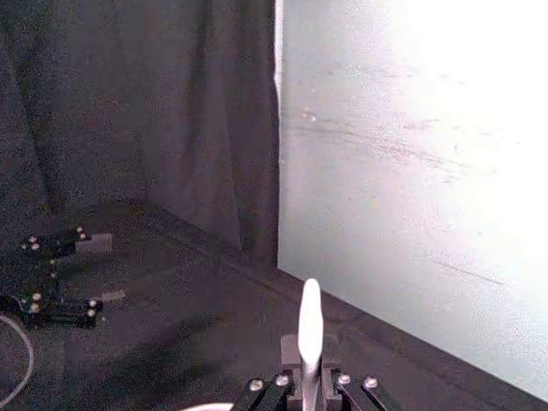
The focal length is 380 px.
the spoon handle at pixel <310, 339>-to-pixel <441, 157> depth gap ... 51.4 cm
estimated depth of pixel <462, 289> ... 69.2 cm
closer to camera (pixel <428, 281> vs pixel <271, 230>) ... pixel <428, 281>
